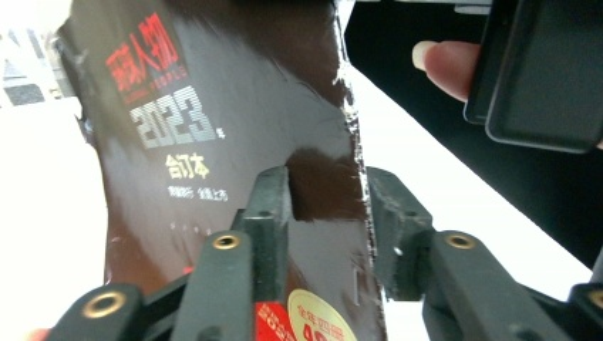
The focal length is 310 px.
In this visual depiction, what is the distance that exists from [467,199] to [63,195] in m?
0.44

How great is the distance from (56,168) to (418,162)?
0.41 meters

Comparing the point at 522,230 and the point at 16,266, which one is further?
the point at 522,230

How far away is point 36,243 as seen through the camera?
24.1cm

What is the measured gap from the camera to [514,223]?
38.2 centimetres

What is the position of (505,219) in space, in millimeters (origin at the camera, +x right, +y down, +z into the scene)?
(256, 61, 384)

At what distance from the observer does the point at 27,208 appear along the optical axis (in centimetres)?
25.9

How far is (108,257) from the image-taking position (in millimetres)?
252

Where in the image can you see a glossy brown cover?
(214,107)

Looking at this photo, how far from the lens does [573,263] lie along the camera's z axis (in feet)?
1.18

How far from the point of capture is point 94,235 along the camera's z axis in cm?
25.6

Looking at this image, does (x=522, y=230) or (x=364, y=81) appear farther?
(x=364, y=81)

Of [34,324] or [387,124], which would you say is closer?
[34,324]

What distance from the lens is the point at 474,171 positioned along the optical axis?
0.45 metres

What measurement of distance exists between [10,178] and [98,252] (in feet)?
0.38

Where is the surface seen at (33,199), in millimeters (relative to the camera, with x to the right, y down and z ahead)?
(-232, 25, 265)

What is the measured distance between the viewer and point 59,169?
0.951 ft

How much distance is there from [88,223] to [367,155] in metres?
0.31
